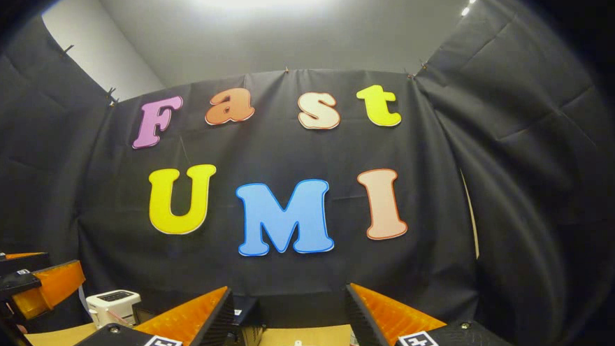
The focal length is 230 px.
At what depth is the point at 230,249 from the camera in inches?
28.02

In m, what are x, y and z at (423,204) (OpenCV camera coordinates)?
(0.482, 0.133, 0.826)

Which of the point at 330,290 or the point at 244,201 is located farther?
the point at 244,201

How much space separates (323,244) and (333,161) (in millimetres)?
363

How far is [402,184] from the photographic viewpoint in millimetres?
856

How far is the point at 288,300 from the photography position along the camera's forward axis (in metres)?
0.654

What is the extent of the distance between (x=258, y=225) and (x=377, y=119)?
74.9 cm

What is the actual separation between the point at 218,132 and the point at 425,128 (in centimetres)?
95.9

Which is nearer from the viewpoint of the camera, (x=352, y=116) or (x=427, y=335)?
(x=427, y=335)

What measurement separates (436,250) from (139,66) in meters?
3.266

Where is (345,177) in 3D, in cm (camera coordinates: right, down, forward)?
(14.7, 1.7, 85.4)

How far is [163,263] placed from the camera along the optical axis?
66.5 centimetres

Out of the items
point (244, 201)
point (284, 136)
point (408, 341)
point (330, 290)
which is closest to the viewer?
point (408, 341)

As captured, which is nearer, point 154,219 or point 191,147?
point 154,219

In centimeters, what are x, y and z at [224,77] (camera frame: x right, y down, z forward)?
(-44.0, -61.4, 108.4)

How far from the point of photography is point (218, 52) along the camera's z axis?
6.839 feet

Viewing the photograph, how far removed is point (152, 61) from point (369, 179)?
2.889 m

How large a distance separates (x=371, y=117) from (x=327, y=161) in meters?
0.358

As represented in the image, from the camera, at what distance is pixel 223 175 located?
82.4cm

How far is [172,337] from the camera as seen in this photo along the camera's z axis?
6.1 cm

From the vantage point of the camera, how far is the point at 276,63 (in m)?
2.359

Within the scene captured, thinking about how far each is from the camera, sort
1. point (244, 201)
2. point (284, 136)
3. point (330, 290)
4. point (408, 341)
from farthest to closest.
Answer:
point (284, 136), point (244, 201), point (330, 290), point (408, 341)

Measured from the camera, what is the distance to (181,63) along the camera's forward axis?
6.972ft
